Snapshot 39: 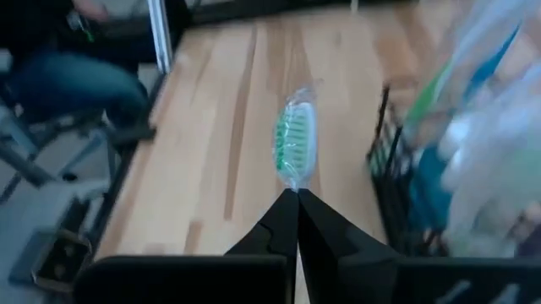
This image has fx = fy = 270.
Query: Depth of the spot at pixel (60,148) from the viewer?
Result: Approx. 116.6 centimetres
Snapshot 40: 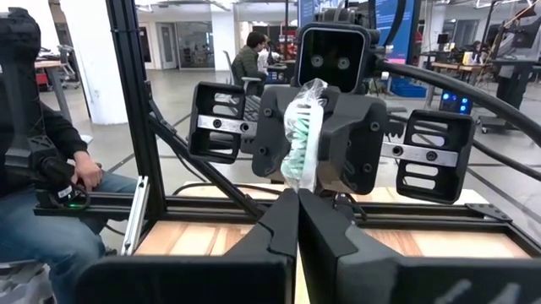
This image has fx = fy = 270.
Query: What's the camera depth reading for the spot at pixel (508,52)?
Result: Approx. 371.5 centimetres
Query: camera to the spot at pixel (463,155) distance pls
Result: Approx. 17.0 centimetres
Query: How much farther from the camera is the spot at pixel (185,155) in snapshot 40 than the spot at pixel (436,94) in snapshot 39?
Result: 35.2 centimetres
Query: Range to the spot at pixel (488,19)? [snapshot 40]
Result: Approx. 420.6 centimetres
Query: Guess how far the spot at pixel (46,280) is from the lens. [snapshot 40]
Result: Approx. 111.5 centimetres
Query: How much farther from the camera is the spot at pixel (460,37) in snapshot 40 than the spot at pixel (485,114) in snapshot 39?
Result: 454.3 centimetres
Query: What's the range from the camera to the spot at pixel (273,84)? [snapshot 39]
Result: Approx. 38.2 centimetres
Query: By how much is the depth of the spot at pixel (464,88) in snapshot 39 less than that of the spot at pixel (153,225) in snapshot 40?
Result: 40.4 centimetres
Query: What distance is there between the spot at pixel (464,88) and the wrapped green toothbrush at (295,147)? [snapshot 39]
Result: Approx. 13.5 centimetres
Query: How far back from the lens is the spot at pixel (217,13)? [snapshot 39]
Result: Approx. 50.2 centimetres
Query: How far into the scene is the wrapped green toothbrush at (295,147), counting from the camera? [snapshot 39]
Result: Approx. 11.7 centimetres
